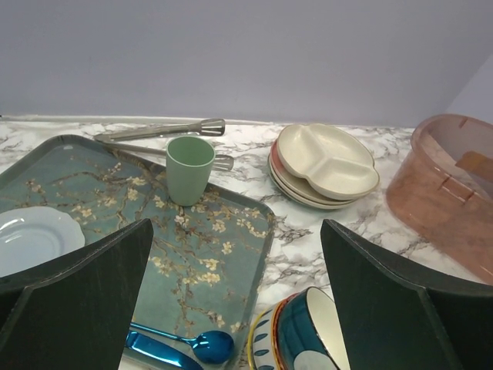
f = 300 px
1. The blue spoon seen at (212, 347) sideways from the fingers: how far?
left: 1.5 in
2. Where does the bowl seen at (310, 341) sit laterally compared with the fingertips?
right: 2.6 in
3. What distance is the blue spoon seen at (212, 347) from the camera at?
14.5 in
